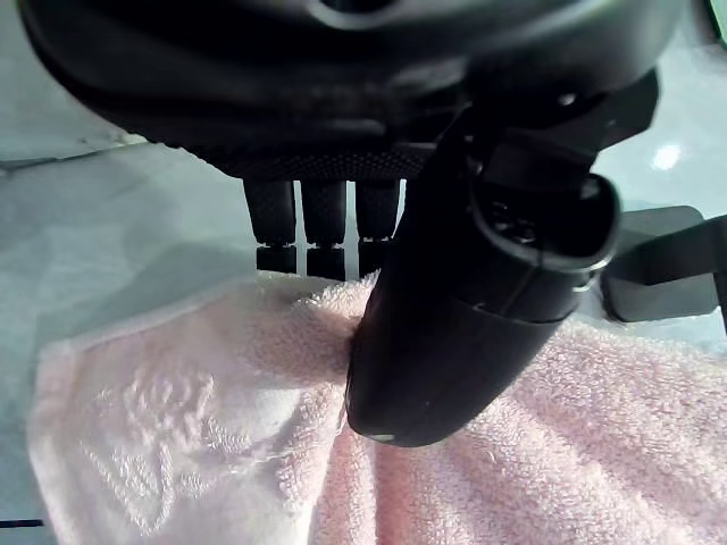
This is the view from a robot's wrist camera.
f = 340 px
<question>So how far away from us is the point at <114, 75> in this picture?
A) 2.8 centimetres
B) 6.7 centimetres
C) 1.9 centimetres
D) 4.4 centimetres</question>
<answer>D) 4.4 centimetres</answer>
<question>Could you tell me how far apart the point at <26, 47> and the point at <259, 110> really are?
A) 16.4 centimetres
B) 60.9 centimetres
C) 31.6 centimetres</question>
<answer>A) 16.4 centimetres</answer>
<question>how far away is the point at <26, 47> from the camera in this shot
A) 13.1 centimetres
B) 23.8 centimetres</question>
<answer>A) 13.1 centimetres</answer>
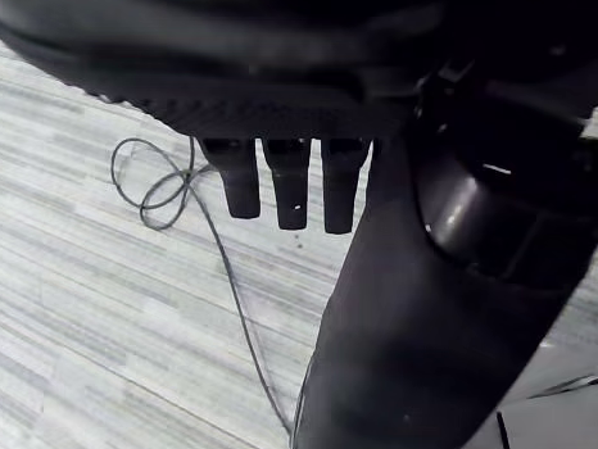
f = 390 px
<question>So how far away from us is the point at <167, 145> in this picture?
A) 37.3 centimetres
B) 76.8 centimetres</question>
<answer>B) 76.8 centimetres</answer>
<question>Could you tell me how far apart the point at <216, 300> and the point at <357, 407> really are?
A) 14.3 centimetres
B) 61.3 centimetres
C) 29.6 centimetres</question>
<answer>B) 61.3 centimetres</answer>
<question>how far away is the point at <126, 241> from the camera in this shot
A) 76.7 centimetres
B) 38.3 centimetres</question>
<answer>A) 76.7 centimetres</answer>
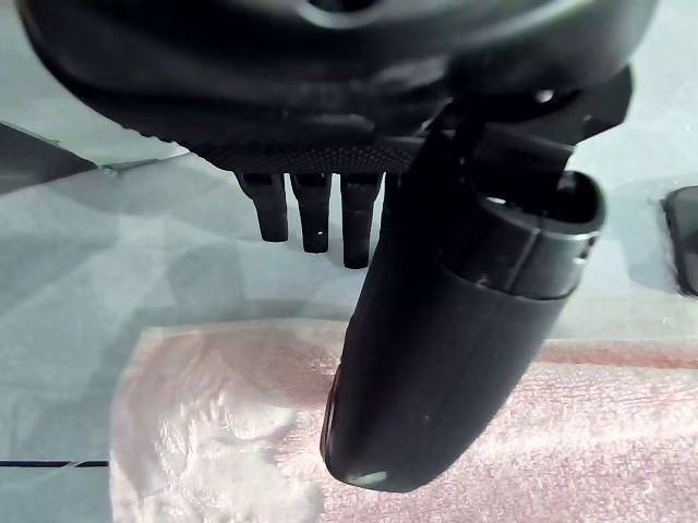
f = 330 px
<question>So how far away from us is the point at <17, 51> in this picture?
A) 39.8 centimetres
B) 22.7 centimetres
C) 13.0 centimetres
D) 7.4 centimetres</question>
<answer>C) 13.0 centimetres</answer>
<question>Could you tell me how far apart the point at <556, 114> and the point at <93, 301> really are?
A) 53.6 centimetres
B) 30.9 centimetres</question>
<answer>B) 30.9 centimetres</answer>
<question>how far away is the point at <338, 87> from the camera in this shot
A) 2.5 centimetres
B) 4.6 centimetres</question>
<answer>B) 4.6 centimetres</answer>
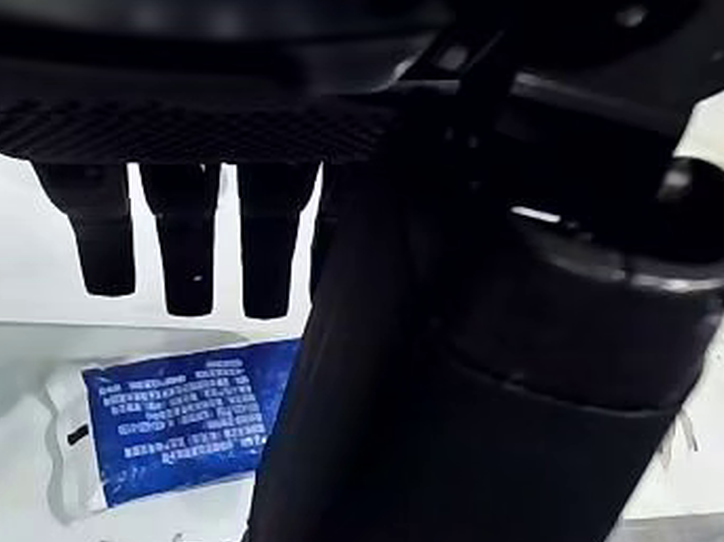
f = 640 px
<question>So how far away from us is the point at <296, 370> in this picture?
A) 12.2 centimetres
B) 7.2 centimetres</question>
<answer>B) 7.2 centimetres</answer>
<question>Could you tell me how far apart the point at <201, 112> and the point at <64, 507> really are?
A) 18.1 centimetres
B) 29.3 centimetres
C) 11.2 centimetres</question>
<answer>A) 18.1 centimetres</answer>
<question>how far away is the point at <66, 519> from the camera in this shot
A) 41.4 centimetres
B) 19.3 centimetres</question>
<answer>B) 19.3 centimetres</answer>
